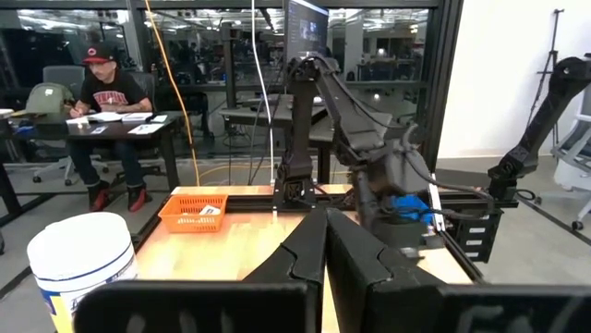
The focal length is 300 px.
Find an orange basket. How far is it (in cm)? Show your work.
Position in the image: (179, 215)
Edges: (159, 214), (223, 212)
Size in pixels = sqrt((223 - 159)^2 + (214 - 212)^2) = 64 px
True size: about 15.7 cm
Distance = focal length * true size / size in pixels = 300 * 15.7 / 64 = 73.6 cm
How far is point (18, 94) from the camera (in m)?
3.078
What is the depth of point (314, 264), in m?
0.064
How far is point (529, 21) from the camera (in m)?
2.823
